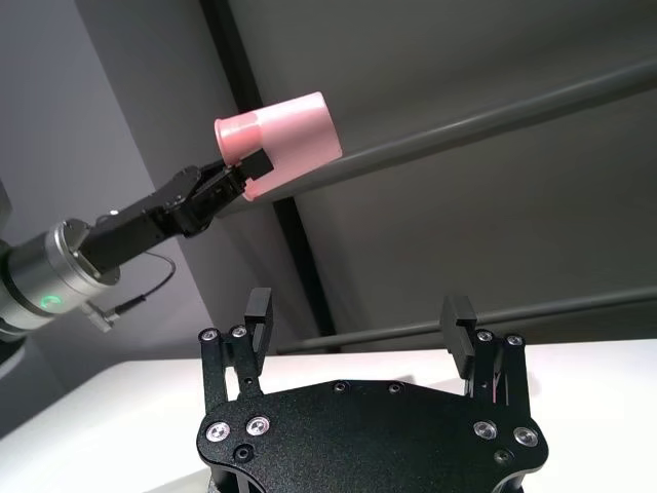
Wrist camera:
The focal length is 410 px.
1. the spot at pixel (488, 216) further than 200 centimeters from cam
no
